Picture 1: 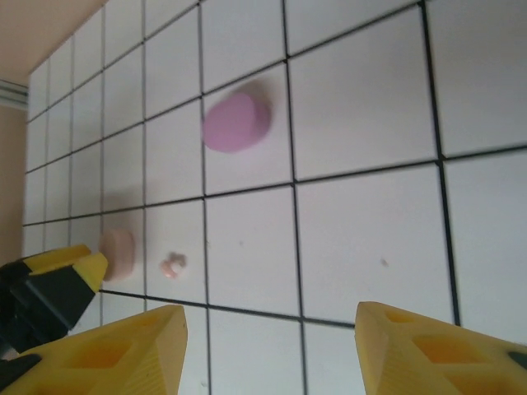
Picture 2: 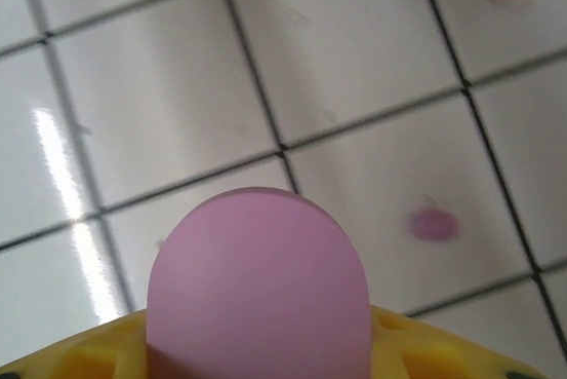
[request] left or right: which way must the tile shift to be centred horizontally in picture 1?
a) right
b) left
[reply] b) left
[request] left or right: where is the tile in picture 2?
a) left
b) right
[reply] a) left
